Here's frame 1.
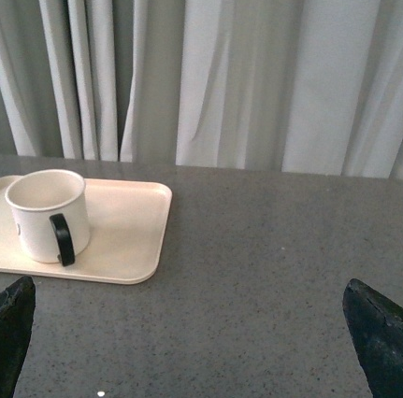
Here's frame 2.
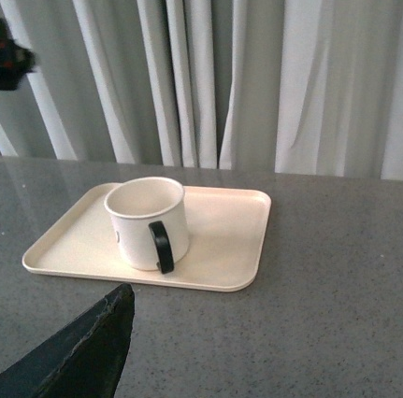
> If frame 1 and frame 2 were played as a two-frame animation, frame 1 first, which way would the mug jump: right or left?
right
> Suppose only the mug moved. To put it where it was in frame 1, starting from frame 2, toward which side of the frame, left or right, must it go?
left
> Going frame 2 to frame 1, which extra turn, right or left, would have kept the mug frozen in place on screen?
left
